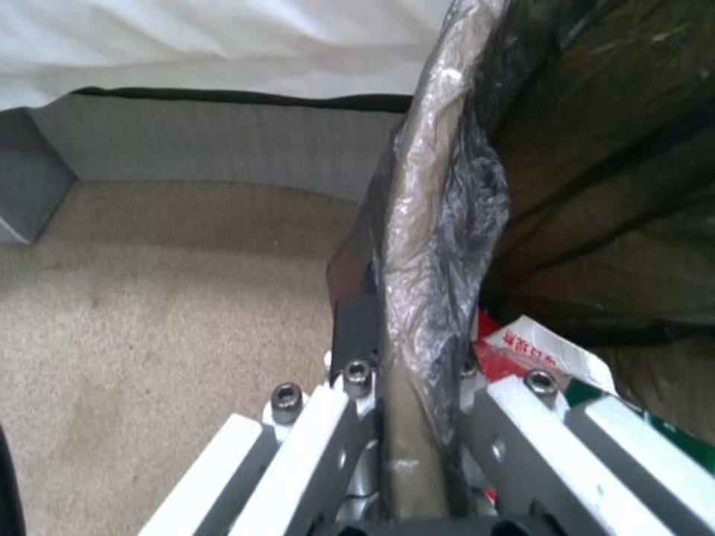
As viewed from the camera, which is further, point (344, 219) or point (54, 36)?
point (344, 219)

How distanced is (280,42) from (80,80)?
235mm

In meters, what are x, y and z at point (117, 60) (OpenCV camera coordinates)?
(-0.228, -0.153, 0.342)

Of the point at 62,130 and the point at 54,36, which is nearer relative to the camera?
the point at 54,36

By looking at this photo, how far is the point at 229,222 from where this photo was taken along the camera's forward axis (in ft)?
1.915

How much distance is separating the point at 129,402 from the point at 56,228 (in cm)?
27.0

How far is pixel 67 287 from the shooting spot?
1.701ft

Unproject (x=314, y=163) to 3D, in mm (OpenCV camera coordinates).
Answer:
(-65, -129, 564)

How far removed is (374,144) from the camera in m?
0.509

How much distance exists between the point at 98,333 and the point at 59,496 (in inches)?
6.06

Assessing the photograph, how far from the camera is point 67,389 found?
45.8 centimetres

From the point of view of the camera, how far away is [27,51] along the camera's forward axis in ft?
1.092

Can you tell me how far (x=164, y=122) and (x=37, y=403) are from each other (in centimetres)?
32.2

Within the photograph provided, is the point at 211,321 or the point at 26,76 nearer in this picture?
the point at 26,76

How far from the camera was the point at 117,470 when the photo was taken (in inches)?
16.59

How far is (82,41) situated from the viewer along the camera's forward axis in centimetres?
32.6

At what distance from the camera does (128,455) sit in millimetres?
428

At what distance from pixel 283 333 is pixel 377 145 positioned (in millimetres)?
238

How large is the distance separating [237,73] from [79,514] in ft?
1.314

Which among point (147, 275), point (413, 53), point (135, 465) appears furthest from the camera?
point (147, 275)

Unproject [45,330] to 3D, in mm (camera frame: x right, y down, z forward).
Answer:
(-423, 58, 489)

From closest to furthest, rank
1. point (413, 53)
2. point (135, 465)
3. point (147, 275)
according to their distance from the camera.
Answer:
1. point (413, 53)
2. point (135, 465)
3. point (147, 275)

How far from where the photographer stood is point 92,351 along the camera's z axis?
480 millimetres
